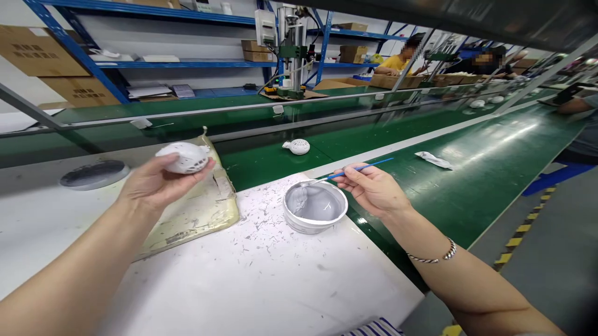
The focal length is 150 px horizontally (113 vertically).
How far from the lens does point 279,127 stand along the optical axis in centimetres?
58.8

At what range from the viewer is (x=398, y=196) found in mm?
191

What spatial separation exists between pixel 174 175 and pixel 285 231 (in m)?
0.224

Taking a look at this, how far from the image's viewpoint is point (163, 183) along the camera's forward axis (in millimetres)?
211

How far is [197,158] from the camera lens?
22.2 cm

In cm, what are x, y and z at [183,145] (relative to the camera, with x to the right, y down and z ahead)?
(-16.5, -4.5, 21.8)

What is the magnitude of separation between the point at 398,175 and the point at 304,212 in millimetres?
335

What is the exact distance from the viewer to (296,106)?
3.312 ft

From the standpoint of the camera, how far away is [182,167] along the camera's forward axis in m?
0.214

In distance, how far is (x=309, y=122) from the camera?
631mm

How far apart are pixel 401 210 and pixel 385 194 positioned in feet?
0.110

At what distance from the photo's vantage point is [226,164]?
0.424 metres

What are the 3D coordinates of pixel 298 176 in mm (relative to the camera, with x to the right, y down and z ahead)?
(10, 29, 377)

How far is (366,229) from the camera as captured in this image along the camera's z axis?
11.11 inches

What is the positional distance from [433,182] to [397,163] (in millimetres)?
107

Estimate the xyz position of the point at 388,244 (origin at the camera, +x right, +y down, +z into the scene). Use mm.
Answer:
(169, 183, 264)
